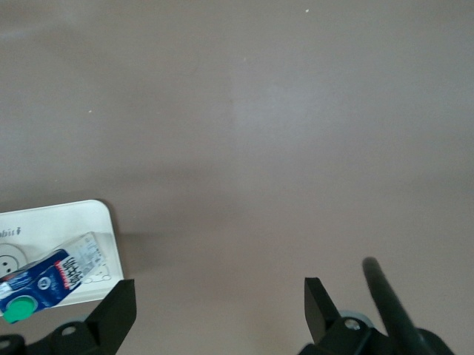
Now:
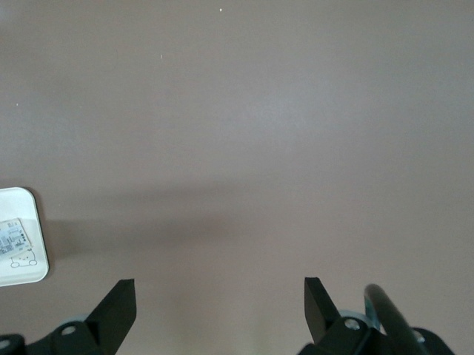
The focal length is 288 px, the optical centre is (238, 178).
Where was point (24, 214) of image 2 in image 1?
[98, 228]
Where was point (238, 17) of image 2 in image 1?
[325, 18]
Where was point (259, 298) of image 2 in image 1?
[338, 303]
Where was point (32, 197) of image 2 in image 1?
[107, 210]
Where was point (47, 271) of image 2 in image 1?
hidden
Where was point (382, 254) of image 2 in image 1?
[457, 255]
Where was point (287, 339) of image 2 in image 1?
hidden
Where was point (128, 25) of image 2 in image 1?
[210, 26]
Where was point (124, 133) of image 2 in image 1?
[205, 140]
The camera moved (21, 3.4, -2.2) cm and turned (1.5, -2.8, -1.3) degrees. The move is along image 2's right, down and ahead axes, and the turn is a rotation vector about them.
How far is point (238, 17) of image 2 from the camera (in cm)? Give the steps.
Same point in image 1: (325, 18)
Lens distortion: small
Without the rotation = (325, 18) rotated by (-1.5, 2.8, 1.3) degrees = (343, 27)
Shift in x = 343 - 238 = 105 px
Pixels from centre = 343 - 238 = 105 px
Depth = (focal length * move right - pixels from centre * move ahead) / shift = (288 * 21 - 105 * (-2.2)) / 105 = (6048 - (-231)) / 105 = 6279 / 105 = 59.8 cm
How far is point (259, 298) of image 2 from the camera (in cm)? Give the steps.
Same point in image 1: (338, 303)
Lens distortion: small
Without the rotation = (338, 303) rotated by (-1.5, 2.8, 1.3) degrees = (352, 317)
Shift in x = 352 - 259 = 93 px
Pixels from centre = 352 - 238 = 114 px
Depth = (focal length * move right - pixels from centre * move ahead) / shift = (288 * 21 - 114 * (-2.2)) / 93 = (6048 - (-250.8)) / 93 = 6298.8 / 93 = 67.7 cm
